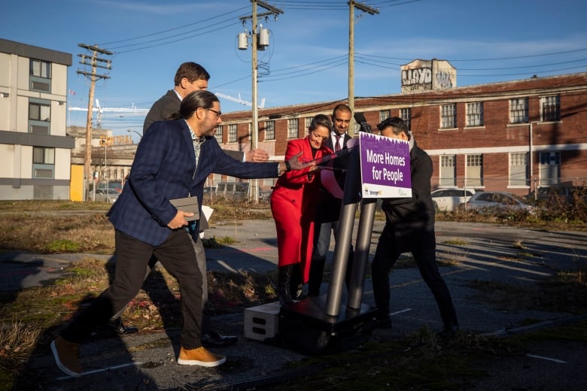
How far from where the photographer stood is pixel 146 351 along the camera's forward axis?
4.46 metres

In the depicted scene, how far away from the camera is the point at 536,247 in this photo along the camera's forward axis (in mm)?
13602

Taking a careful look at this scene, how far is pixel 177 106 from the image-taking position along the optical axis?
16.4ft

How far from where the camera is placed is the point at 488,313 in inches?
240

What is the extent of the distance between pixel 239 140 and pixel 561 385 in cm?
5300

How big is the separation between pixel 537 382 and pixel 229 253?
8203mm

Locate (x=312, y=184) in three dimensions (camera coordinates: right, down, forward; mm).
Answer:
(179, -102, 5594)

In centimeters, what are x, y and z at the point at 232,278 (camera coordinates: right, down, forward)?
(-79, 108, 781)

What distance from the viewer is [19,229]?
14.4m

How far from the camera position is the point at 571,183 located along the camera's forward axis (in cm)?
3194

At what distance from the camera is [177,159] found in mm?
4125

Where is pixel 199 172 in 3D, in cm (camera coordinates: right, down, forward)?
(-69, -17, 439)

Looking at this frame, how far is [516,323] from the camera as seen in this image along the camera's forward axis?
5543 mm

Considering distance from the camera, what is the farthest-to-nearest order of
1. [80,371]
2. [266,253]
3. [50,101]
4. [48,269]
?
[50,101]
[266,253]
[48,269]
[80,371]

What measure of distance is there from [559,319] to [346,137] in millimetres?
2644

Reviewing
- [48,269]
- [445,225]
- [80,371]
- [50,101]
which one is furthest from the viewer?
[50,101]

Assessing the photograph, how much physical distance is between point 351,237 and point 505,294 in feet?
11.1

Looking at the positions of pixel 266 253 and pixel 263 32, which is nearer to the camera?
pixel 266 253

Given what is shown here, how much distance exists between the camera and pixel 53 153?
1908 inches

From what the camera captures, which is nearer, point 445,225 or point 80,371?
point 80,371

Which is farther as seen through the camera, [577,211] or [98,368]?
[577,211]

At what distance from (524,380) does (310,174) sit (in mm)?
2542

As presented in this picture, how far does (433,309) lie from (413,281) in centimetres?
184
